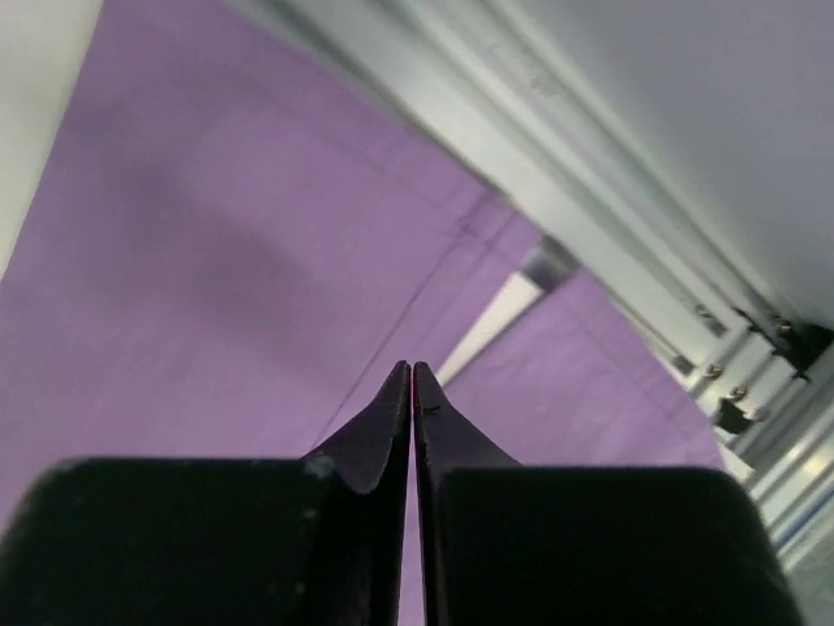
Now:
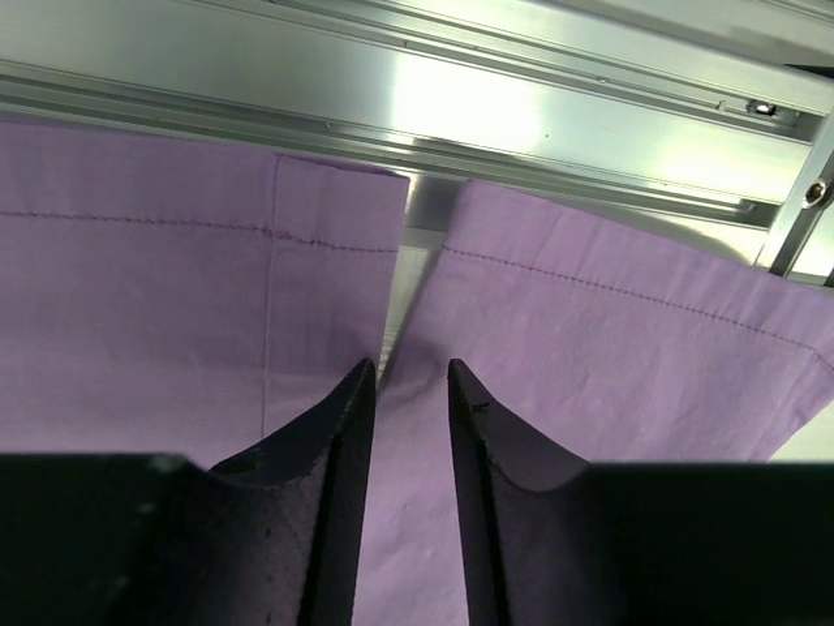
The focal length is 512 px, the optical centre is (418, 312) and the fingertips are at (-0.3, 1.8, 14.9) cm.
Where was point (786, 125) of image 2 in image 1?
[709, 326]
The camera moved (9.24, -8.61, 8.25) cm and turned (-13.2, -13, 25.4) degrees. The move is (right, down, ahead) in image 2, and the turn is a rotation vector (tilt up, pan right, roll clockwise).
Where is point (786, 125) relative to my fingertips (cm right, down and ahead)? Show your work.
Match in image 1: (709, 326)
Lens distortion: small
Corrected for the turn = (709, 326) rotated by (13.2, 13, -25.4) degrees = (850, 13)
Shift in y = 13 - 125 = -112 px
Pixels from centre = 13 - 312 = -299 px
Depth = (focal length × move down - pixels from centre × move ahead) / shift = (512 × (-8.61) - (-299) × 8.25) / (-112) = (-4408.32 - (-2466.75)) / (-112) = -1941.57 / (-112) = 17.3 cm
Right of the camera ≈ 12.6 cm
Down from the camera ≈ -6.4 cm
Offset = (right, down, depth) - fingertips = (12.6, -6.4, 17.3) - (-0.3, 1.8, 14.9) = (12.9, -8.2, 2.4) cm
Would closing now pinch that exact spot? no
